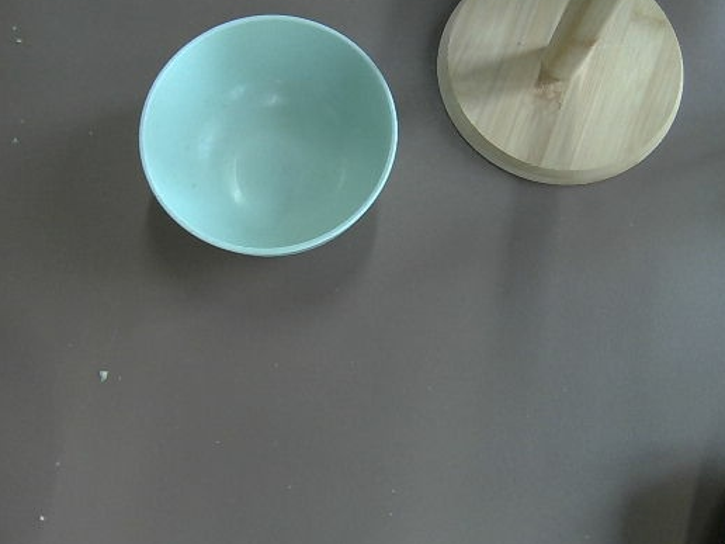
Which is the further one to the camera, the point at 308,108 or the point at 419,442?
the point at 308,108

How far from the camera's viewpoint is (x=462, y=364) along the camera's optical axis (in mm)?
368

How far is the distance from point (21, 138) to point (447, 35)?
0.886 feet

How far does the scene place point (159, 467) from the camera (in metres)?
0.355

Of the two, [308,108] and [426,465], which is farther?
[308,108]

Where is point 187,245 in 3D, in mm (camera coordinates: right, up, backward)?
(-103, 16, -383)

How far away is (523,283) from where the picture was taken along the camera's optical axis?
1.241ft

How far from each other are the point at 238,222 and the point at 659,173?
0.254 m

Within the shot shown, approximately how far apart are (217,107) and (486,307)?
19.4 centimetres

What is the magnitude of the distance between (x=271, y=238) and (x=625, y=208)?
0.690ft

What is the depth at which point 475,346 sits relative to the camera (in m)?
0.370

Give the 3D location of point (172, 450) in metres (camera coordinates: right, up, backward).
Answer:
(-0.105, -0.098, -0.357)

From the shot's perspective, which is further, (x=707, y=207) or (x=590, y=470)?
(x=707, y=207)

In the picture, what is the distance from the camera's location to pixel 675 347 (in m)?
0.370

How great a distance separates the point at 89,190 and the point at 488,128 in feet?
0.795

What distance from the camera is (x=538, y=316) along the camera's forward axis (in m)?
0.374

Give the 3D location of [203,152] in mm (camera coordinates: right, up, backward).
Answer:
(-92, 69, -374)

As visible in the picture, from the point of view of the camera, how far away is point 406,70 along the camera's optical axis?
40.8 cm

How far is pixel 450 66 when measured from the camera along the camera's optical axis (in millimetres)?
396

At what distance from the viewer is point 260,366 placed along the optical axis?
14.46 inches

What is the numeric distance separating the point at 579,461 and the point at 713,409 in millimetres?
81
